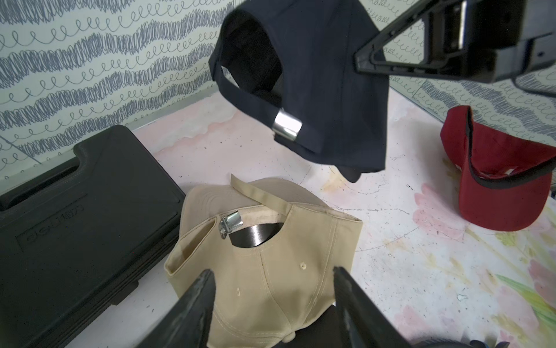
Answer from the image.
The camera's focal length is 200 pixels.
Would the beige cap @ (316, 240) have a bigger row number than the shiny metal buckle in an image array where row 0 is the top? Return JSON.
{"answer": "yes"}
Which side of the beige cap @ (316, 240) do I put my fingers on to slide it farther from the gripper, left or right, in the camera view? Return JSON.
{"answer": "left"}
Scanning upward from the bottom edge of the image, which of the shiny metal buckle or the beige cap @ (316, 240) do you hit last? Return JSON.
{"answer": "the shiny metal buckle"}
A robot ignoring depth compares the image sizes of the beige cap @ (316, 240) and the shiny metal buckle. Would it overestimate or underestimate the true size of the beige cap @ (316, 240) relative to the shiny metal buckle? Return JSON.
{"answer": "underestimate"}
